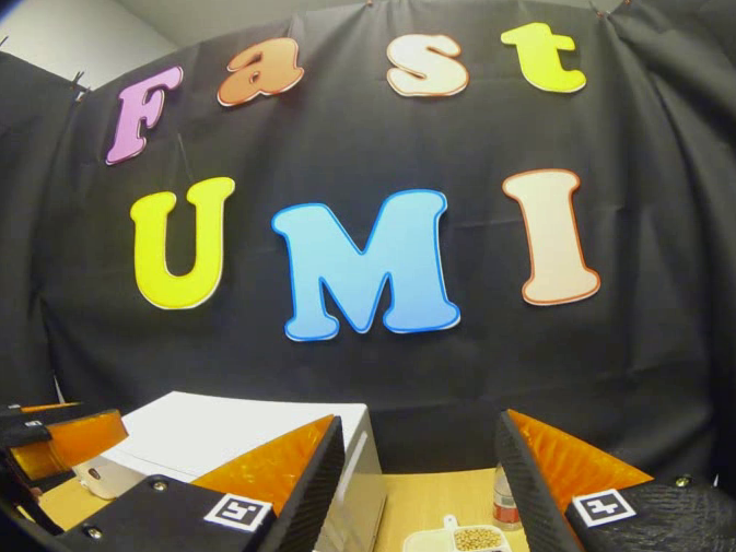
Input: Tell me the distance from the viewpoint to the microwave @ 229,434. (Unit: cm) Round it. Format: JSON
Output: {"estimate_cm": 44}
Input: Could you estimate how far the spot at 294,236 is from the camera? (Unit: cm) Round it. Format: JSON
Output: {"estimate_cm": 71}
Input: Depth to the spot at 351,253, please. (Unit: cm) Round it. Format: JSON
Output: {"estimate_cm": 70}
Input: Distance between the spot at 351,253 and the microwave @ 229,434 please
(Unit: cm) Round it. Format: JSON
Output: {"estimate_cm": 45}
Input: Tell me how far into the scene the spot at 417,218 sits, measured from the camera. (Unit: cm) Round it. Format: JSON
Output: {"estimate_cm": 69}
